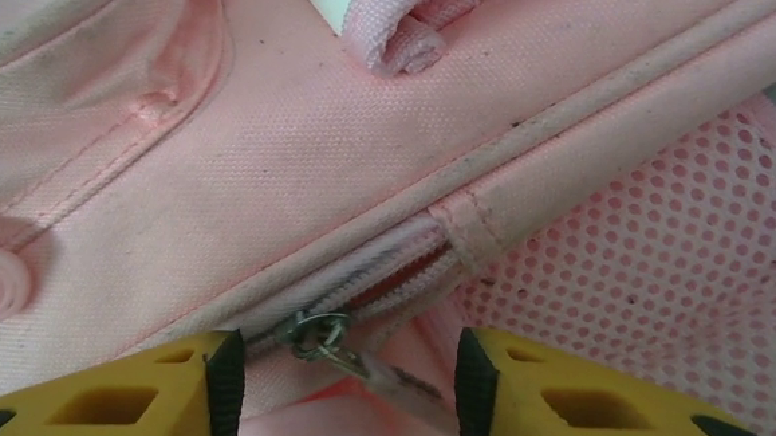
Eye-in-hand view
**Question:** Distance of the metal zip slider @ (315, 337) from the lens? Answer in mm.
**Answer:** In camera coordinates, the metal zip slider @ (315, 337) has a depth of 87 mm.

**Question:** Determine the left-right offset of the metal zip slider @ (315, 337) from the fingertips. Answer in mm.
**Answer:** The side-to-side move that centers the gripper on the metal zip slider @ (315, 337) is 6 mm to the left.

